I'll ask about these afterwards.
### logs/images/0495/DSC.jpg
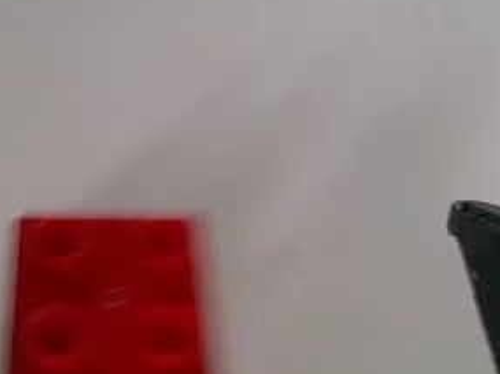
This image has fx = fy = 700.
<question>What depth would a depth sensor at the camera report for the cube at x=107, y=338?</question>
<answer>11.1 cm</answer>
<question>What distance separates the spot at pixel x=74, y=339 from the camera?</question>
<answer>11.0 cm</answer>
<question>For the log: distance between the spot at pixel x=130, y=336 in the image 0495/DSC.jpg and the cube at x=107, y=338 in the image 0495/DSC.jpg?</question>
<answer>0.4 cm</answer>
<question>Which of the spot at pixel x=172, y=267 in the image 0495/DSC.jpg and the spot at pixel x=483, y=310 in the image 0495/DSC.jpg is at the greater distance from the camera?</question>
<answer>the spot at pixel x=172, y=267 in the image 0495/DSC.jpg</answer>
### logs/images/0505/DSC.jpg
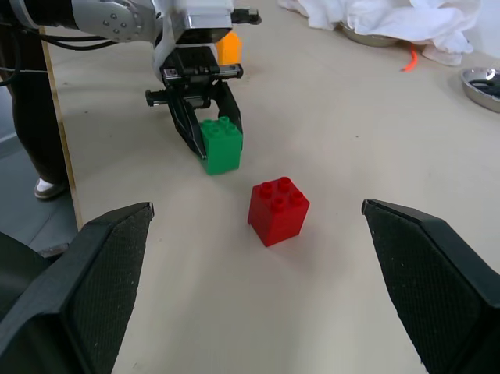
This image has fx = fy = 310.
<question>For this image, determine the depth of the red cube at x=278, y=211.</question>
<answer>20.6 cm</answer>
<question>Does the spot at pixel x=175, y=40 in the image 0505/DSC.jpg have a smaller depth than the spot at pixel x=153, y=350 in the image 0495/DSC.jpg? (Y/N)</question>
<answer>N</answer>
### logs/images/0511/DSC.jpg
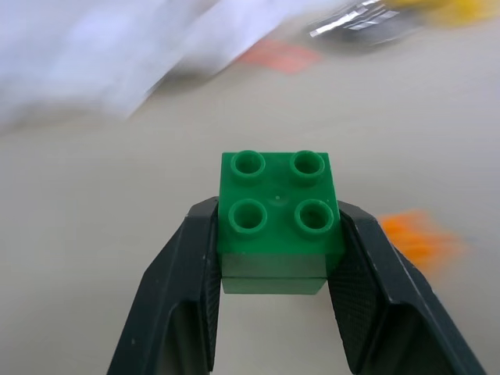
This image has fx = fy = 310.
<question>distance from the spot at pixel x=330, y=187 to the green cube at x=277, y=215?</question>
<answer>1.7 cm</answer>
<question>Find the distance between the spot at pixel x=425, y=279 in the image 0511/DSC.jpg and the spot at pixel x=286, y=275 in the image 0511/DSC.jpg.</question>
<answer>3.7 cm</answer>
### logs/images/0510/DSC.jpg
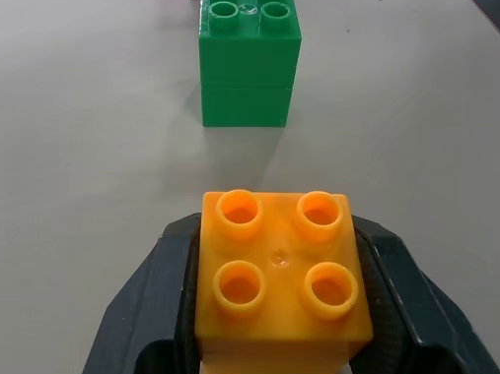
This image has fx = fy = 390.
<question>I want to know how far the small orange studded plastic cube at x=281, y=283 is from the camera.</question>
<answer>7.5 cm</answer>
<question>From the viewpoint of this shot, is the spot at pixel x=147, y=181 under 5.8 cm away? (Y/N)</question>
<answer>N</answer>
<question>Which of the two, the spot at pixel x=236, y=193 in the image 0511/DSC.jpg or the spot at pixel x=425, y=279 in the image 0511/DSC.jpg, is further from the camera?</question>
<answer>the spot at pixel x=236, y=193 in the image 0511/DSC.jpg</answer>
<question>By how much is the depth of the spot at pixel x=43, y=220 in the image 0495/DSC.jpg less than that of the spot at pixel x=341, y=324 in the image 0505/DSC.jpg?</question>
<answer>6.9 cm</answer>
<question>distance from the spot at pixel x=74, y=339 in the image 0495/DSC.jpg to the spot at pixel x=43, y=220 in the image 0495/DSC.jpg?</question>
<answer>2.3 cm</answer>
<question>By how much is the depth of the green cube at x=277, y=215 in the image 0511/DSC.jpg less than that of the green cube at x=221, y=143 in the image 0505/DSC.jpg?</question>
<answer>18.4 cm</answer>
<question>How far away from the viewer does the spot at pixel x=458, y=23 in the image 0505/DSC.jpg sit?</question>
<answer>56.6 cm</answer>
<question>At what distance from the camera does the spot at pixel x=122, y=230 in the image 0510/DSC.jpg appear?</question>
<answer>12.1 cm</answer>
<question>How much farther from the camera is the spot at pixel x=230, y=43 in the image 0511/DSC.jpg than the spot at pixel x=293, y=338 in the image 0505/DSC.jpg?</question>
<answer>19.1 cm</answer>
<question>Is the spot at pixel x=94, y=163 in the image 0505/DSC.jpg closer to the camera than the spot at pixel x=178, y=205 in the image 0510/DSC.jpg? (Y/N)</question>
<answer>N</answer>
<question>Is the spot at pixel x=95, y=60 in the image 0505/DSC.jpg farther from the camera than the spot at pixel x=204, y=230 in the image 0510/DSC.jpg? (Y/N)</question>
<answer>Y</answer>
